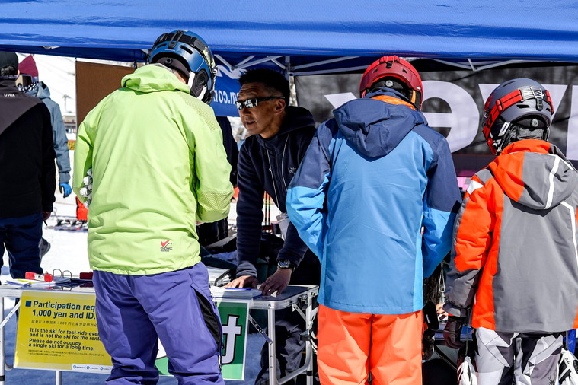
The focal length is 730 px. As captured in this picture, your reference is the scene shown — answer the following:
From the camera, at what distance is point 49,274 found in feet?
13.2

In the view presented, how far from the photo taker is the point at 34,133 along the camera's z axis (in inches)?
211

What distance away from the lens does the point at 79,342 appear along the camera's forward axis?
148 inches

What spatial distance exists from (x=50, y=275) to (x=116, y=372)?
3.87 ft

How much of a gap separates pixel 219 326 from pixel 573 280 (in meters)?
1.43

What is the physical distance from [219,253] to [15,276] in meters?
1.59

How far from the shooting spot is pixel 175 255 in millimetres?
2916

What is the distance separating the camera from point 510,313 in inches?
106

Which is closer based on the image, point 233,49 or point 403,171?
point 403,171

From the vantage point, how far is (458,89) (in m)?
5.83

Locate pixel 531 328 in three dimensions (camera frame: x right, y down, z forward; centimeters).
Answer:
(91, 51, 266)

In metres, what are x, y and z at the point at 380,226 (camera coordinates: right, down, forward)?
(0.36, 0.13, 2.85)

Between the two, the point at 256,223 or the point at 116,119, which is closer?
the point at 116,119

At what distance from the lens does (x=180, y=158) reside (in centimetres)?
296

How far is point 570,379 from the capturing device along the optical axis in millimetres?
2835

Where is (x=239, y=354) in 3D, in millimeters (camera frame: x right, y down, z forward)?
(-235, 776, 3513)

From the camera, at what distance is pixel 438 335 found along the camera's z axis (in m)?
3.84

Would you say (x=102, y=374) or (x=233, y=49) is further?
(x=102, y=374)

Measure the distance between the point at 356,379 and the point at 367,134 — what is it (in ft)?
3.20

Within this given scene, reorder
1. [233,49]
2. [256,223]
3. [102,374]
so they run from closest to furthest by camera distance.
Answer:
1. [233,49]
2. [256,223]
3. [102,374]

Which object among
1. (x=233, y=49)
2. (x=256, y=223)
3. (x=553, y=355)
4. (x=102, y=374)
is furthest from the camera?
(x=102, y=374)

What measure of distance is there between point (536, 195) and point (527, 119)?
1.17 feet

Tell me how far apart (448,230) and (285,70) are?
2.87 m
